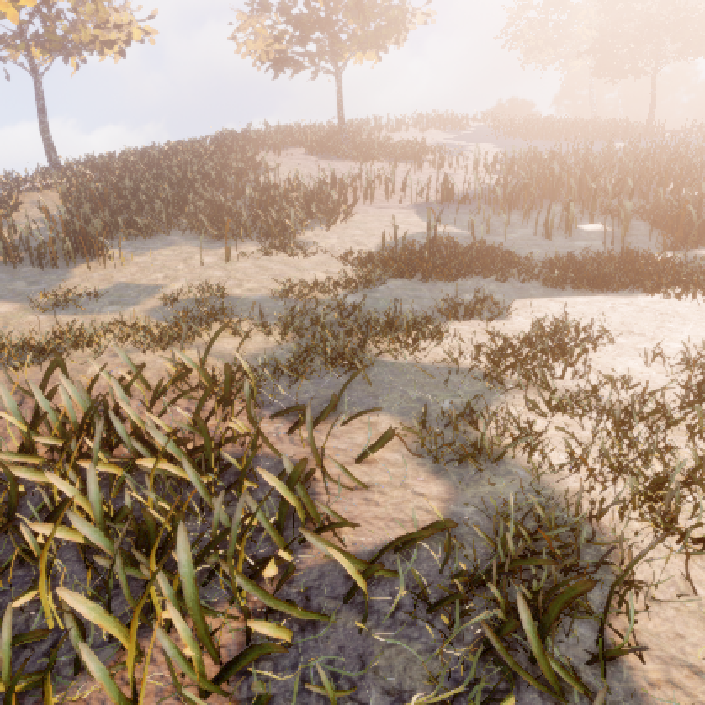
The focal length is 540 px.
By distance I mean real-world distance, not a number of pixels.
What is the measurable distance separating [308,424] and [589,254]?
34.1 feet

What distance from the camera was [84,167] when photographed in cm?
2444

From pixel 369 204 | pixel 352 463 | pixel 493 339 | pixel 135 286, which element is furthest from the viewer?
pixel 369 204

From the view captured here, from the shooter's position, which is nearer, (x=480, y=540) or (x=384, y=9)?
(x=480, y=540)

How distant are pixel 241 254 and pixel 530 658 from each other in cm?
1221

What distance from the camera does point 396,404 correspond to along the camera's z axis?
6138 millimetres

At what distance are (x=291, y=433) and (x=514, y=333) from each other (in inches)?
176

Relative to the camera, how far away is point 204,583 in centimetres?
361

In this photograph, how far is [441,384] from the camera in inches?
275

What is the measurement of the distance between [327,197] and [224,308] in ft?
37.1

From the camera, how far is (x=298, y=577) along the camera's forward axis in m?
3.76

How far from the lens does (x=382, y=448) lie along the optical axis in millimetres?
5497

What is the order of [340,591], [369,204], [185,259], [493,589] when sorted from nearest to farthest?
1. [493,589]
2. [340,591]
3. [185,259]
4. [369,204]

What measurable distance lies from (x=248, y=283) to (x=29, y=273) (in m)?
6.04

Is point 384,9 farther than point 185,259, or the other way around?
point 384,9

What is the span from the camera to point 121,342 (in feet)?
27.2

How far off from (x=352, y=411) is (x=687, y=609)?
11.6 feet

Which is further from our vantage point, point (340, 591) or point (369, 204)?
point (369, 204)

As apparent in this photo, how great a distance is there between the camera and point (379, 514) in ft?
14.7

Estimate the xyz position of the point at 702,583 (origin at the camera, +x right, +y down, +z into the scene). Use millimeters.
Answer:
(2302, 1538, 3832)

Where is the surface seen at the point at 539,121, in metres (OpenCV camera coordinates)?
(13.55, -17.07, 41.82)

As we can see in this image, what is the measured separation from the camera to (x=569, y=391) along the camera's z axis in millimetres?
6351

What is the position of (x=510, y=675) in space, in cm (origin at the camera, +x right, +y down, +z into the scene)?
(81, 169, 290)
